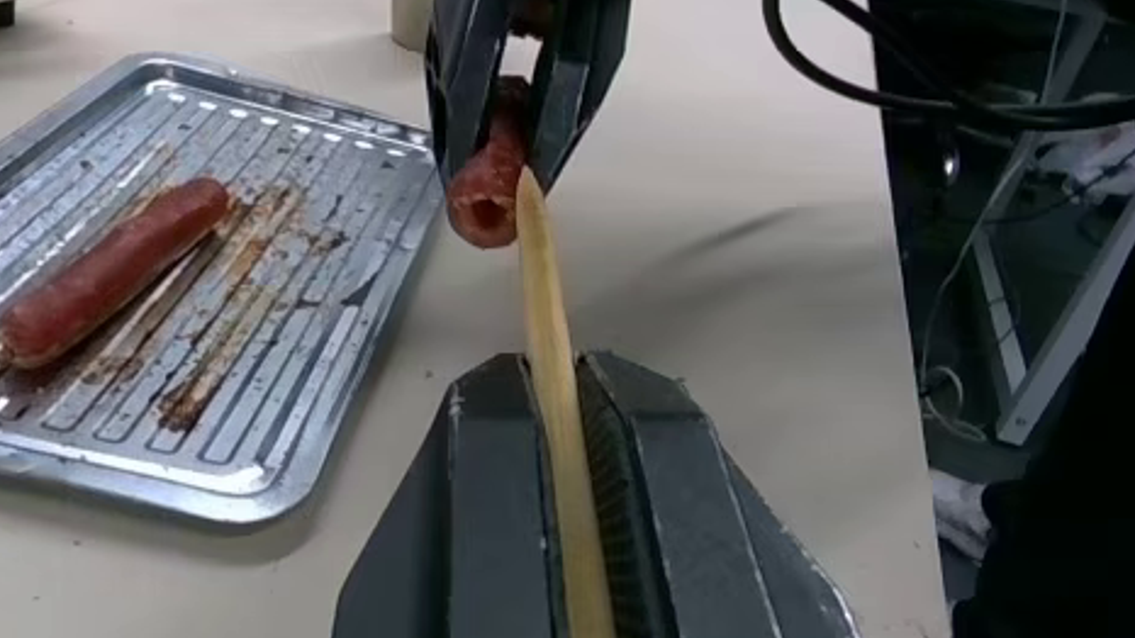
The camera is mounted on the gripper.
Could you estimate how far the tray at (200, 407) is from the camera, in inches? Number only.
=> 9.1
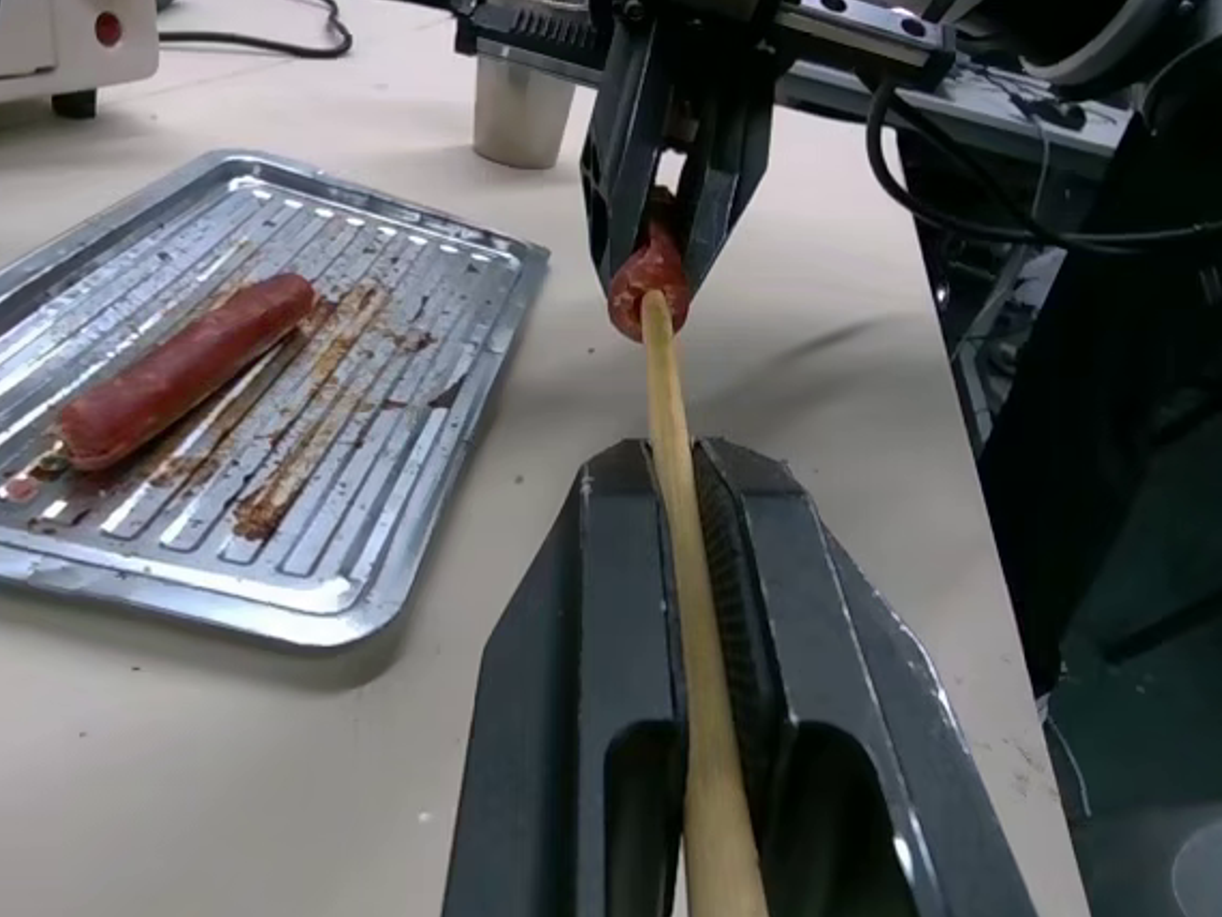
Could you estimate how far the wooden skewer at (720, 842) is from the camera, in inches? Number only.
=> 2.4
